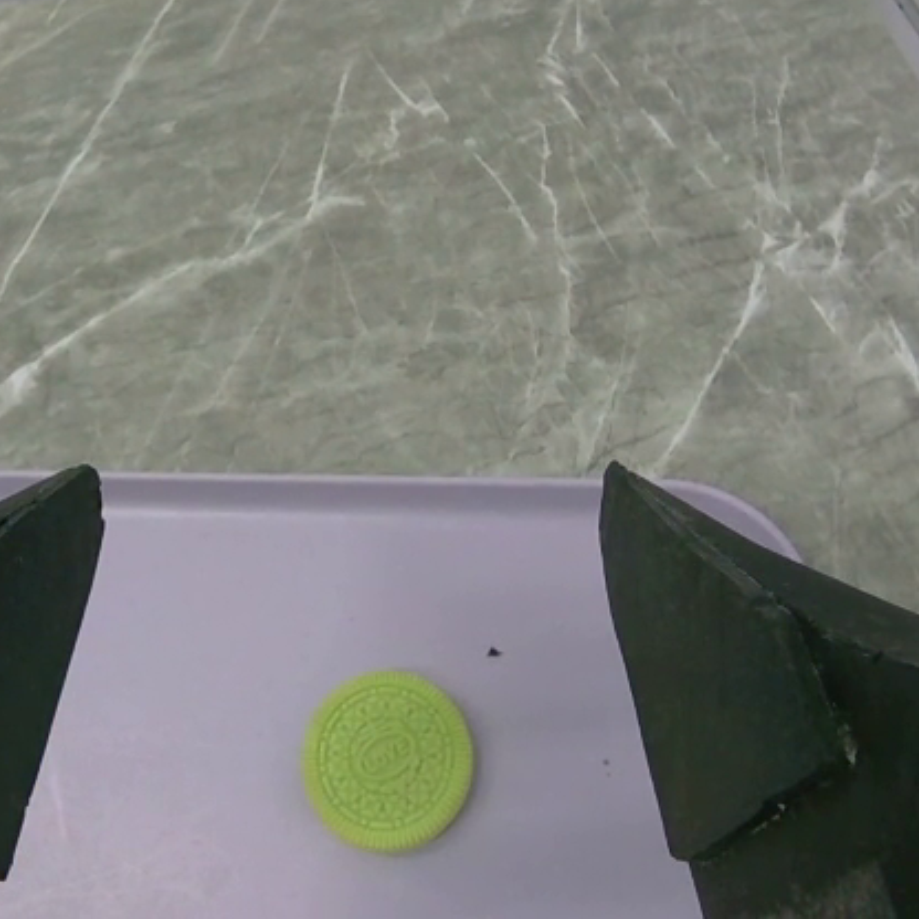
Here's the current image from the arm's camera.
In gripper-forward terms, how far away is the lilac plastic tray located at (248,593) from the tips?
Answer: 1.5 in
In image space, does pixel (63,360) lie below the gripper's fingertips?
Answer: no
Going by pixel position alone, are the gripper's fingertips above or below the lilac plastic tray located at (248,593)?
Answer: above
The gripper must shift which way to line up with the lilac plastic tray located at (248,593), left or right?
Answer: left
